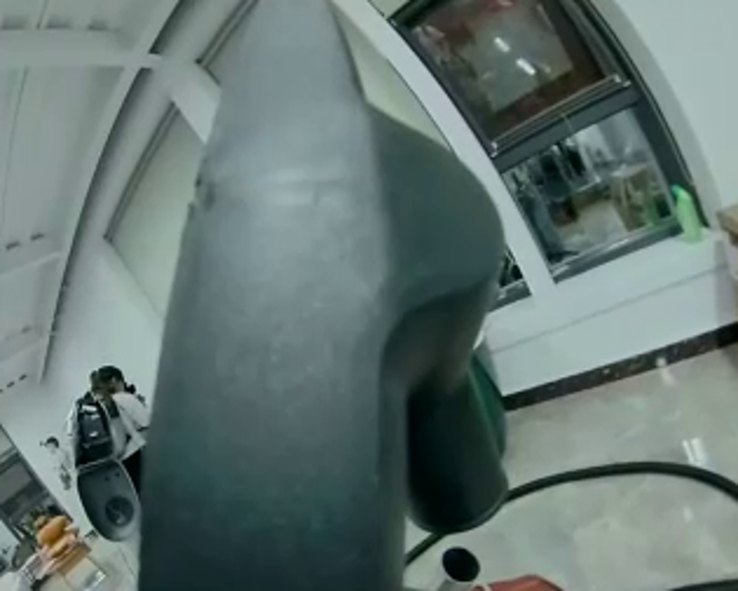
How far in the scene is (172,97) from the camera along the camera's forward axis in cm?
186.2

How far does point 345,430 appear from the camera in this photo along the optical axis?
0.052 metres

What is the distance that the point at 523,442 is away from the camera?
4.517ft

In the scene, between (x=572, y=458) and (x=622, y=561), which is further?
(x=572, y=458)

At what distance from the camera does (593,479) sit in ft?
3.241

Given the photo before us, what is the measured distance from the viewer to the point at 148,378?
107.00 inches

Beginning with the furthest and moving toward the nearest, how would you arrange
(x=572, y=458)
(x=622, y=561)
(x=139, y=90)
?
(x=139, y=90), (x=572, y=458), (x=622, y=561)

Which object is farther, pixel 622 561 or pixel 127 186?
pixel 127 186

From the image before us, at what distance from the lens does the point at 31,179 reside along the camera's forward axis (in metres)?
1.829

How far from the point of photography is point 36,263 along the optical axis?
7.368ft

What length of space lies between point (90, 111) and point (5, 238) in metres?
1.221

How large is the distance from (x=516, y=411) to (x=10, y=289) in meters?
4.188

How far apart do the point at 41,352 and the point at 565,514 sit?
18.132 feet

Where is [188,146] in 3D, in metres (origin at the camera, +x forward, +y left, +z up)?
(2.053, 1.073, 0.979)

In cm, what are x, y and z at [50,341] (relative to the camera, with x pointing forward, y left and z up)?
(338.4, 395.6, -33.4)

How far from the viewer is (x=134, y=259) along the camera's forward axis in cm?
256.3

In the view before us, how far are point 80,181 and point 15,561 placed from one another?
16.562ft
